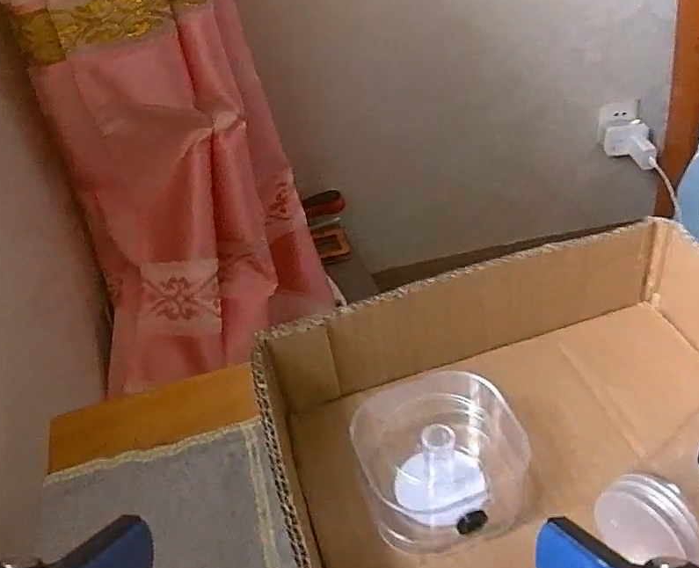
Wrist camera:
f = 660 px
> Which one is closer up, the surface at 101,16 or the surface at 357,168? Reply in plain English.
The nearer one is the surface at 101,16.
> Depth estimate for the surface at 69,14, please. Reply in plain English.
20.5 inches or so.
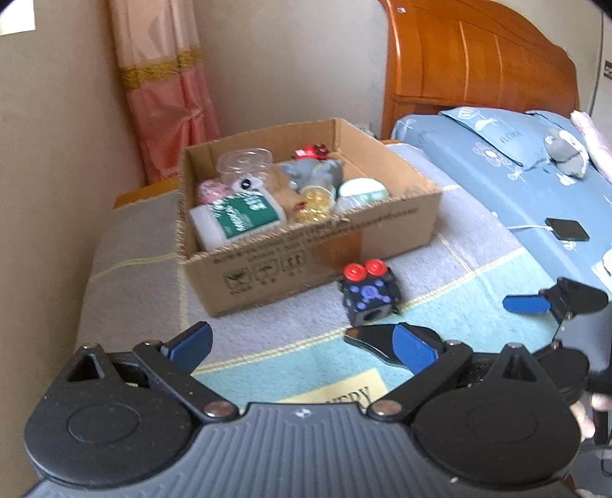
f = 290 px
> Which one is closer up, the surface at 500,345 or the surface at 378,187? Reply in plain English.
The nearer one is the surface at 500,345.
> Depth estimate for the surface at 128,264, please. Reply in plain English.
11.8 inches or so.
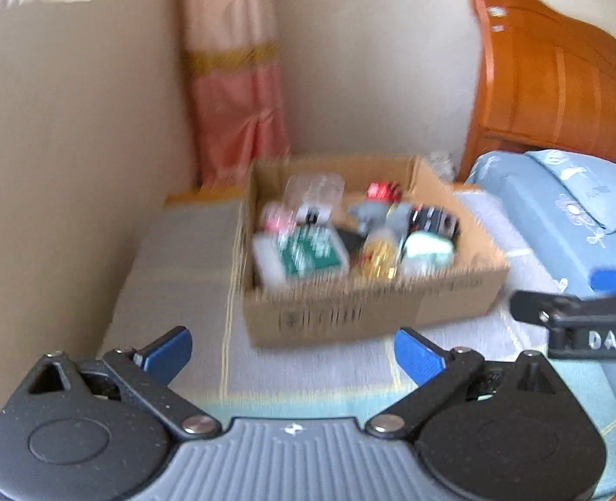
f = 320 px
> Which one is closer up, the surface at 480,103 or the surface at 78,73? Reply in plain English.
The nearer one is the surface at 78,73.
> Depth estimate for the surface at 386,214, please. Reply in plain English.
14.0 inches or so.
